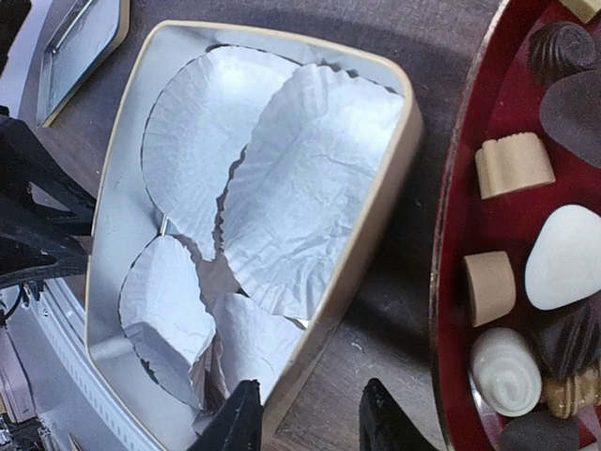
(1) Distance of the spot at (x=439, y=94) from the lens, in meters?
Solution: 0.108 m.
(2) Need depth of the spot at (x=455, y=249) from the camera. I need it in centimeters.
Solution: 9.6 cm.
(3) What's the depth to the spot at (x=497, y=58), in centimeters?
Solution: 8.3 cm.
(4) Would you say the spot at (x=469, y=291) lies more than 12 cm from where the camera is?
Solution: No.
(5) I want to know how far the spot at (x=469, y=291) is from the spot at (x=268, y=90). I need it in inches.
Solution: 4.3 in.
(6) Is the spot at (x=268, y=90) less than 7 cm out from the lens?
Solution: No.
